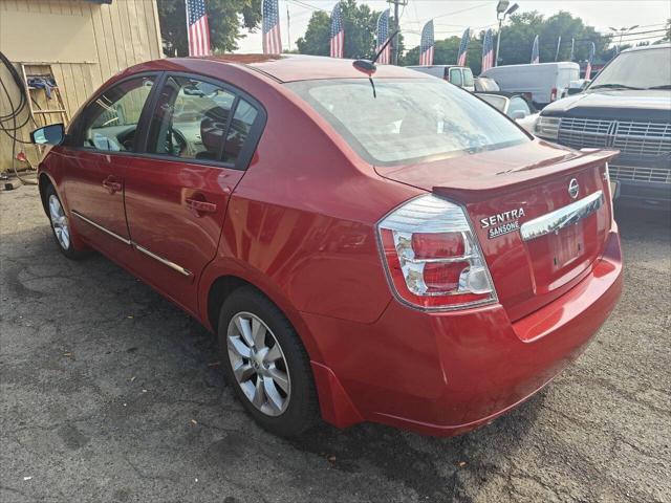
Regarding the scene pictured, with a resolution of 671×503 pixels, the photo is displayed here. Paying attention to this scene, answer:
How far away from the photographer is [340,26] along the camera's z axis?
62.7ft

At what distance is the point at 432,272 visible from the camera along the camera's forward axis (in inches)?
66.1

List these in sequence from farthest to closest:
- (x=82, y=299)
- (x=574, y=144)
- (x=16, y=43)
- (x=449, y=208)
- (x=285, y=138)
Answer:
(x=16, y=43) > (x=574, y=144) > (x=82, y=299) > (x=285, y=138) > (x=449, y=208)

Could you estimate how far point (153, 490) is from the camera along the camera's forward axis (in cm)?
203

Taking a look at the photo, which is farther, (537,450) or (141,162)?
(141,162)

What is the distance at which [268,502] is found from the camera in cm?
198

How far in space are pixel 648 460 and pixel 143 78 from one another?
11.0 ft

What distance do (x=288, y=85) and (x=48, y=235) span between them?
4.00 meters

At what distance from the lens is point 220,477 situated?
2.10 metres

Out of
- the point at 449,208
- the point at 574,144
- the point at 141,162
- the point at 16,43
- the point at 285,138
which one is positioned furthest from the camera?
the point at 16,43

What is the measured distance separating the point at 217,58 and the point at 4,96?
707 cm

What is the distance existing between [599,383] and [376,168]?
1.83m

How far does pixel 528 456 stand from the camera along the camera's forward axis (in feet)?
7.31

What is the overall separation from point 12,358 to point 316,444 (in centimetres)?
193

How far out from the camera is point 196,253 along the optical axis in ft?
8.22

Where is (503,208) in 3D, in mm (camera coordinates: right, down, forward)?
(603, -156, 1809)

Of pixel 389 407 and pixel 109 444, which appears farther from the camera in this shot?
pixel 109 444

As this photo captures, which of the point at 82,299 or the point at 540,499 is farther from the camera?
the point at 82,299

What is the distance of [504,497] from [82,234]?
3.49 m

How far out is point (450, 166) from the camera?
6.73 ft

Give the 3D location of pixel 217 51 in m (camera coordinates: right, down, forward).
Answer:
(-8.07, -13.67, 34.53)

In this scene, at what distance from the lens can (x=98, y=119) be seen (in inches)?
141

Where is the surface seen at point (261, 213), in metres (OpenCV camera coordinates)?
(-0.31, -0.16, 2.08)
